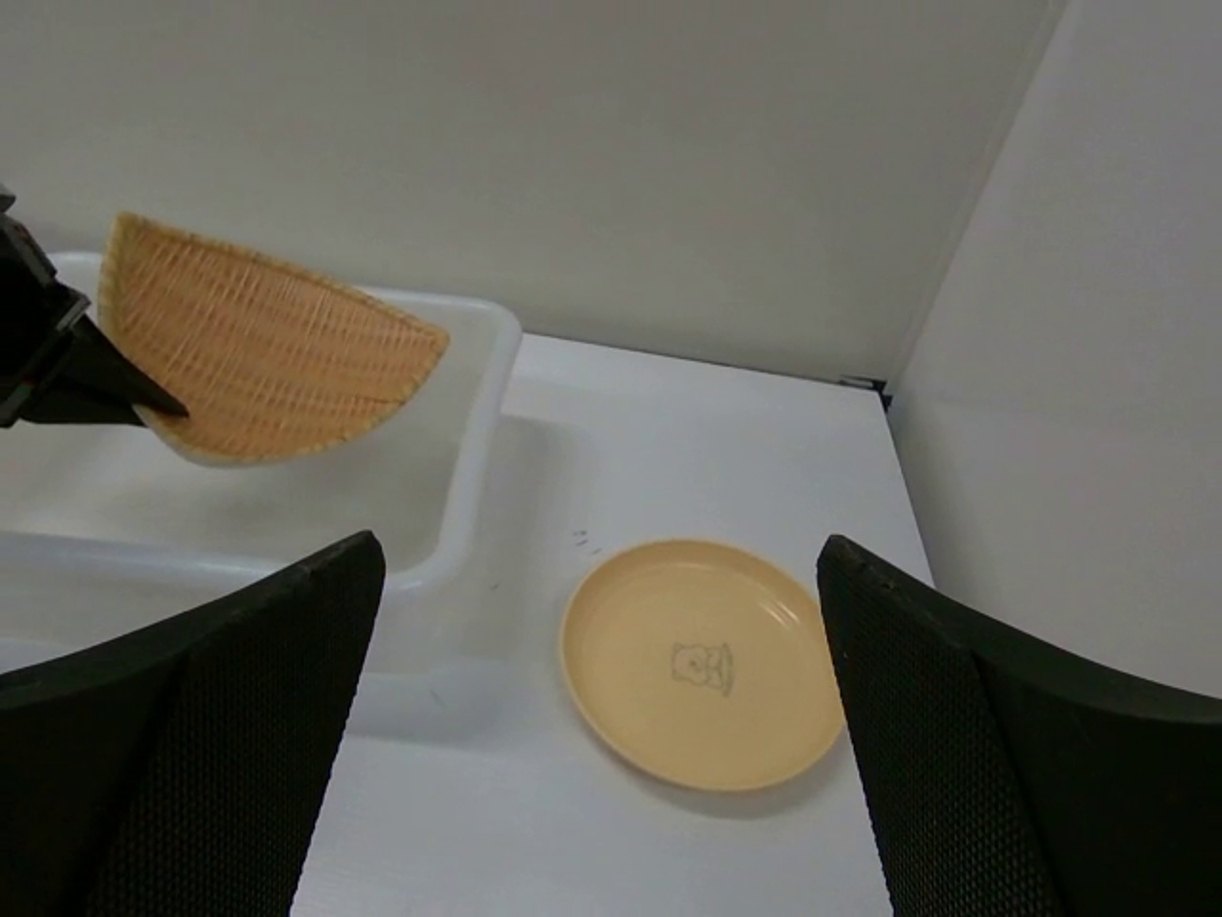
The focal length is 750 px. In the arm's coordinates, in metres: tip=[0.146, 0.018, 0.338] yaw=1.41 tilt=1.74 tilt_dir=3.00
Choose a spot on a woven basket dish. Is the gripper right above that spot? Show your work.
Woven basket dish: pixel (287, 363)
Going straight down, the gripper lands: below the image
Gap right in the image ≈ -0.202 m
Gap up in the image ≈ 0.316 m
Image right, in the arm's axes = (cos(yaw), sin(yaw)) = (cos(1.41), sin(1.41)) = (0.160, 0.987)
Image up, in the arm's axes = (-sin(yaw), cos(yaw)) = (-0.987, 0.160)
Move = gap right * image right + gap up * image up = -0.202 * (0.160, 0.987) + 0.316 * (-0.987, 0.160) = (-0.344, -0.149) m
New position = tip + move = (0.146, 0.018) + (-0.344, -0.149) = (-0.198, -0.131) m
Distance to move = sqrt((-0.344)^2 + (-0.149)^2) = 0.375 m
Lined up (within 0.02 m)? 0.375 >= 0.02, so no
